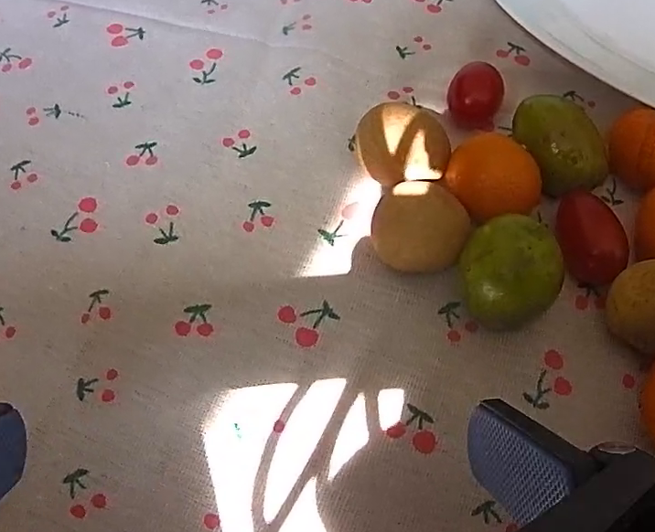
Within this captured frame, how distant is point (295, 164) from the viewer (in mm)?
226

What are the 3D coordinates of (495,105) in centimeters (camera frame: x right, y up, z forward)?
(5.9, 5.5, 22.7)

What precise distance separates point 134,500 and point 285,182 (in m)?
0.111

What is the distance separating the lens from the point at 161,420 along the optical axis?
18.0 centimetres

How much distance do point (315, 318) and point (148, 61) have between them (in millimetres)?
129

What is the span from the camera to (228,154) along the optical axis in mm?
229

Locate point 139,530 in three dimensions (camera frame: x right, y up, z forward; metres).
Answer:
(-0.047, -0.069, 0.164)

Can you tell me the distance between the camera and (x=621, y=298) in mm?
181

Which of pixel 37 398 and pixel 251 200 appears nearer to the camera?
pixel 37 398

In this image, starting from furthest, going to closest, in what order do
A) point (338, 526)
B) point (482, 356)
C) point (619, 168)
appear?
point (619, 168) > point (482, 356) > point (338, 526)

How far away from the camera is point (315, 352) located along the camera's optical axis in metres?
0.192

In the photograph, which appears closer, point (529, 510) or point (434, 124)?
point (529, 510)

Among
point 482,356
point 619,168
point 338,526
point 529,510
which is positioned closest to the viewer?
point 529,510

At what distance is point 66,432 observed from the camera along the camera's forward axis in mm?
177

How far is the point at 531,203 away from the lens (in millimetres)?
202

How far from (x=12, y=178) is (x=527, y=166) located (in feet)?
0.571

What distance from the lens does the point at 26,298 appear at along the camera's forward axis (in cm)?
19.9

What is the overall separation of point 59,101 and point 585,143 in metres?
0.191

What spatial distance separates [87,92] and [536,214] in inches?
6.69

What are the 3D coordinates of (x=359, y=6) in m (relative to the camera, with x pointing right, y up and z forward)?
(0.015, 0.106, 0.268)

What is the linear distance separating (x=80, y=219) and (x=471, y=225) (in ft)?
0.411

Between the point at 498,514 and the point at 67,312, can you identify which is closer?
the point at 498,514

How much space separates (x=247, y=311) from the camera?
199 mm
